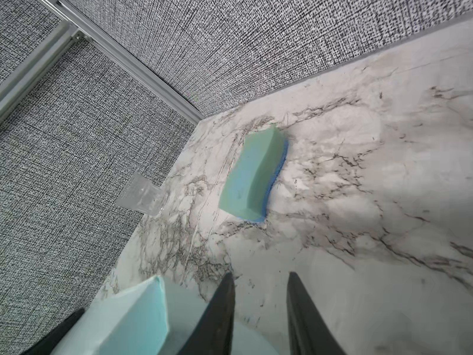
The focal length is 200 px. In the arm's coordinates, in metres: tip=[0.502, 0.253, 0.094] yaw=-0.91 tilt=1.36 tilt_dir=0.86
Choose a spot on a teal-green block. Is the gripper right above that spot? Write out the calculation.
Teal-green block: at (252, 175)
Going straight down, the gripper lands at: (334, 315)
Gap right in the picture ≈ -0.045 m
Gap up in the picture ≈ 0.129 m
Picture right, in the arm's axes = (cos(yaw), sin(yaw)) = (cos(-0.91), sin(-0.91)) = (0.614, -0.790)
Picture up, in the arm's axes = (-sin(yaw), cos(yaw)) = (0.790, 0.614)
Move = gap right * picture right + gap up * picture up = -0.045 * (0.614, -0.790) + 0.129 * (0.790, 0.614) = (0.074, 0.115) m
New position = tip + move = (0.502, 0.253) + (0.074, 0.115) = (0.576, 0.368) m
Length of the move = sqrt(0.074^2 + 0.115^2) = 0.137 m
Lined up (within 0.02 m)? 0.137 >= 0.02, so no
